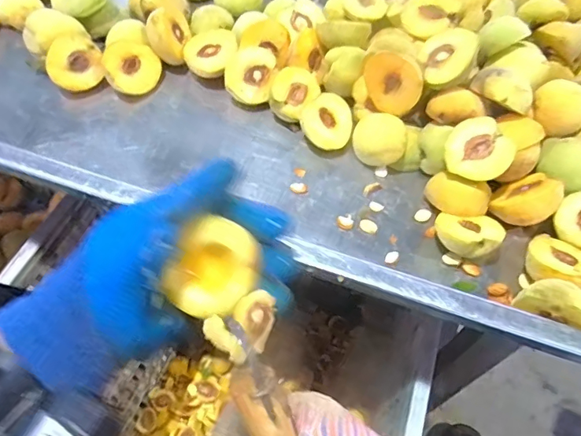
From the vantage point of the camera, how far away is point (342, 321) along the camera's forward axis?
79.1 centimetres

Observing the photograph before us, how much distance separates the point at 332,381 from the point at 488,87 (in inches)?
18.20

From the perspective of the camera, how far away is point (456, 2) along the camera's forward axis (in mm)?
536

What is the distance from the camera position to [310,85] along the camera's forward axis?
21.11 inches

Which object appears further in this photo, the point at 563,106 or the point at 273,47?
the point at 273,47

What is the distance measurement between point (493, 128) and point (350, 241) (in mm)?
168

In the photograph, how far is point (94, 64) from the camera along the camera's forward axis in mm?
542

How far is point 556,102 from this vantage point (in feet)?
1.592

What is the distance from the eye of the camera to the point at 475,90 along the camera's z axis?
48.5cm

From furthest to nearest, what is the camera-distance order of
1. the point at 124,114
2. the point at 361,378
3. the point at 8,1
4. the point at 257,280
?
the point at 361,378, the point at 8,1, the point at 124,114, the point at 257,280

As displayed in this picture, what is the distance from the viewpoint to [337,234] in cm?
46.5

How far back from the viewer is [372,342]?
785mm

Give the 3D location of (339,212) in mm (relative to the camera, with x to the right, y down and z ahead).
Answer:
(48, -5, 478)

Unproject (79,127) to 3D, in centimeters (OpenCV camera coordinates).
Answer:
(-22.8, -9.8, 53.1)

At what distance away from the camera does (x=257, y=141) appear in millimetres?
530

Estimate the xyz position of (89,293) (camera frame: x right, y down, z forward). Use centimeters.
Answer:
(-10.5, 4.0, 25.6)

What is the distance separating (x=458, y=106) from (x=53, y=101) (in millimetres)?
438

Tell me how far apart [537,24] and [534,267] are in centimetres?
30.5

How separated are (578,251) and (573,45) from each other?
238 millimetres

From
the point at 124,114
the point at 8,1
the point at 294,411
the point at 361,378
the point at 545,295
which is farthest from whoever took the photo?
the point at 361,378

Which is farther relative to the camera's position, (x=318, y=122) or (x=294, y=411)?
(x=318, y=122)

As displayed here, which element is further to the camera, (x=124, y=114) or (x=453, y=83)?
(x=124, y=114)

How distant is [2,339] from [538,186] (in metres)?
0.438
